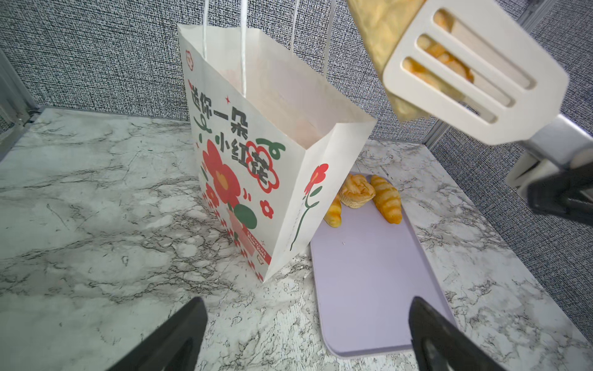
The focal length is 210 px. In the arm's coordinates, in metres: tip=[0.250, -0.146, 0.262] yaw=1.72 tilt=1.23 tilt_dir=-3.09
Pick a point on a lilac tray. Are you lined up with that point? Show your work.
Lilac tray: at (371, 267)
Spot straight below the gripper: (249, 366)
Offset right in the image ≈ 0.215 m
Offset up in the image ≈ 0.151 m
Image right, in the arm's axes = (cos(yaw), sin(yaw)) = (cos(1.72), sin(1.72)) = (-0.149, 0.989)
Image up, in the arm's axes = (-sin(yaw), cos(yaw)) = (-0.989, -0.149)
Move = offset right × image right + offset up × image up = 0.215 × (-0.149, 0.989) + 0.151 × (-0.989, -0.149) = (-0.181, 0.190) m
Goal = tip + move = (0.250, -0.146) + (-0.181, 0.190) = (0.069, 0.044) m
Length of the move = √((-0.181)² + 0.190²) = 0.262 m
Lined up (within 0.02 m)? 0.262 ≥ 0.02, so no
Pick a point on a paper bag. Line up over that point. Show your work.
Paper bag: at (281, 139)
Spot straight below the gripper: (249, 366)
Offset right in the image ≈ -0.019 m (measured in the arm's xy plane; from this camera angle, the point appears right of the landing spot)
Offset up in the image ≈ 0.115 m
Image right, in the arm's axes = (cos(yaw), sin(yaw)) = (cos(1.72), sin(1.72)) = (-0.149, 0.989)
Image up, in the arm's axes = (-sin(yaw), cos(yaw)) = (-0.989, -0.149)
Move = offset right × image right + offset up × image up = -0.019 × (-0.149, 0.989) + 0.115 × (-0.989, -0.149) = (-0.111, -0.036) m
Goal = tip + move = (0.250, -0.146) + (-0.111, -0.036) = (0.139, -0.182) m
Length of the move = √((-0.111)² + (-0.036)²) = 0.117 m
Lined up before moving (within 0.02 m)? 0.117 ≥ 0.02, so no
